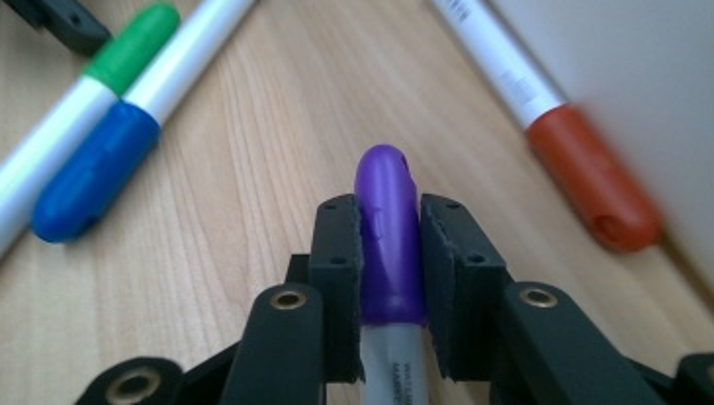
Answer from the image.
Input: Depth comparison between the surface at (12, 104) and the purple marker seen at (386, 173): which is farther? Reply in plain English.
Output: Comparing the surface at (12, 104) with the purple marker seen at (386, 173), the object at greater depth is the surface at (12, 104).
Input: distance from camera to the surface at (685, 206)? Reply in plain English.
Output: The camera sees the surface at (685, 206) at a depth of 110 millimetres.
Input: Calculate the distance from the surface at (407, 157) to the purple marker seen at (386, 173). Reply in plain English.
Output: In the real scene, the surface at (407, 157) and the purple marker seen at (386, 173) are separated by 42 millimetres, point to point.
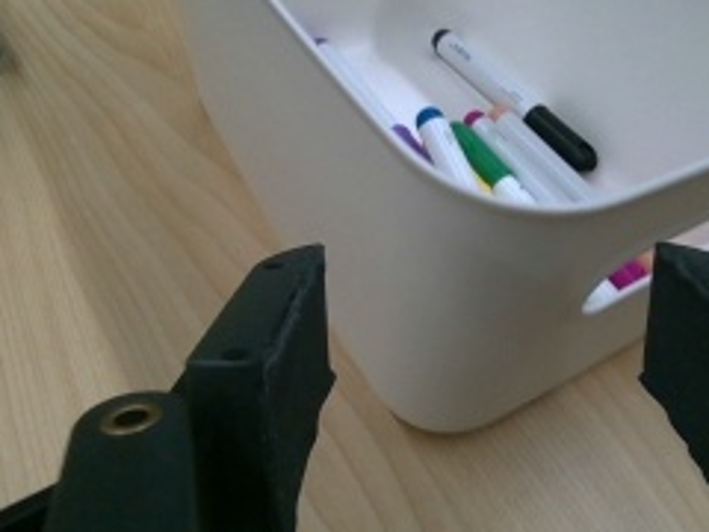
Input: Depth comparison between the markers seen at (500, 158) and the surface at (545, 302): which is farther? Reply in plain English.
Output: Comparing the markers seen at (500, 158) with the surface at (545, 302), the object at greater depth is the markers seen at (500, 158).
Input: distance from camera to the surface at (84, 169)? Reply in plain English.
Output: The camera sees the surface at (84, 169) at a depth of 329 millimetres.
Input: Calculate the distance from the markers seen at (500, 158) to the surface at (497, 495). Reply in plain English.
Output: In the real scene, the markers seen at (500, 158) and the surface at (497, 495) are separated by 166 millimetres, point to point.
